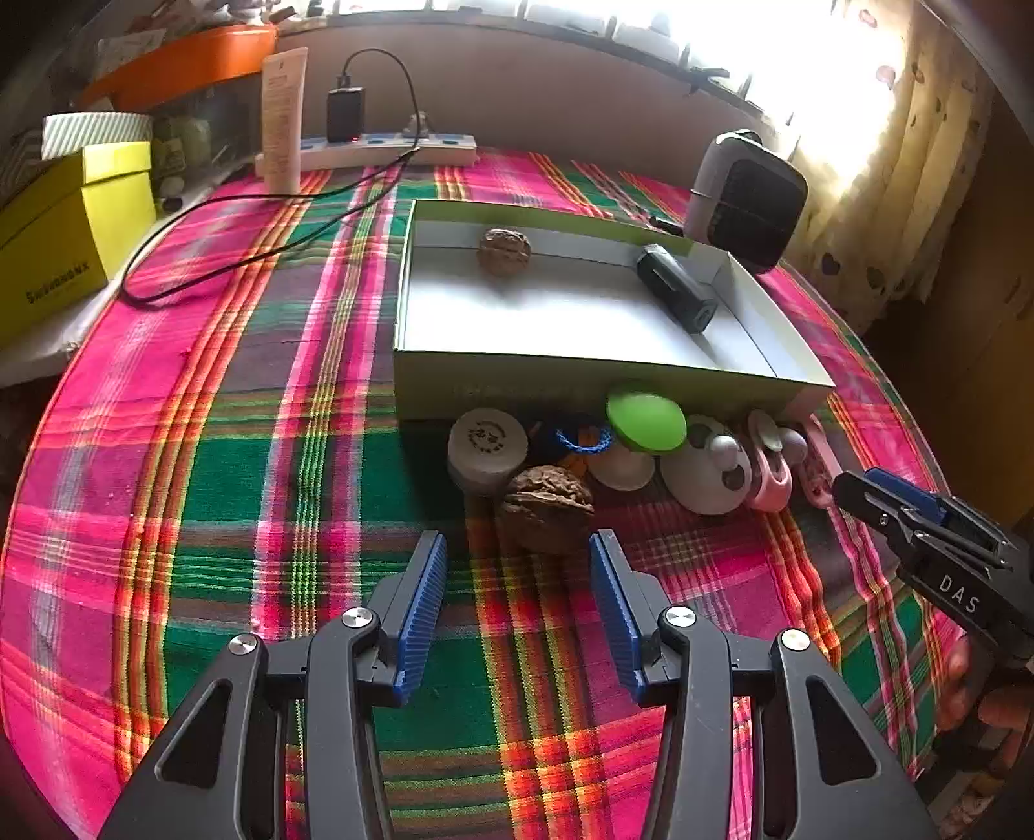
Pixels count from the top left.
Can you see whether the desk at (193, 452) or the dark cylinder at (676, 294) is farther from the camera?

The dark cylinder sits farther back.

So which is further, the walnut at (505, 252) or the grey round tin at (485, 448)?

That's the walnut.

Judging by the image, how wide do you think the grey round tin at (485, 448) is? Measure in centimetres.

Looks like 3 cm.

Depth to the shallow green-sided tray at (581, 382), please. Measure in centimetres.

It's roughly 15 cm from the lens.

